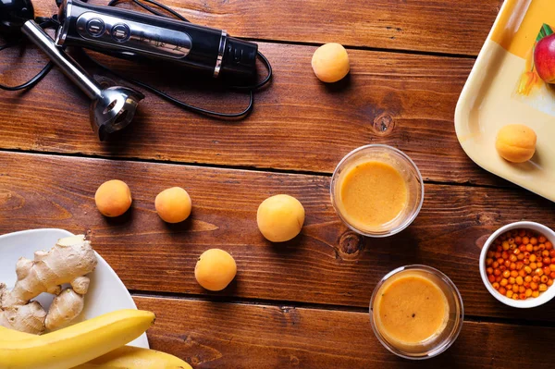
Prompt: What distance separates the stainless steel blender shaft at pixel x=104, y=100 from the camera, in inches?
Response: It's 28.0 in away.

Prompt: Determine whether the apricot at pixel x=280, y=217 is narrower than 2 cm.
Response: no

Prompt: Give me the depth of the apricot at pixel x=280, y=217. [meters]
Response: That's 0.708 m.

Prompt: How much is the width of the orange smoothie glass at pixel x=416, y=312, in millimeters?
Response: 87 mm or so.

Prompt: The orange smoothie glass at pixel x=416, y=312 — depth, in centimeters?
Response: Roughly 72.5 cm.

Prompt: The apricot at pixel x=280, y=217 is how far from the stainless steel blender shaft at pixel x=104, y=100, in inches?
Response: 7.6 in

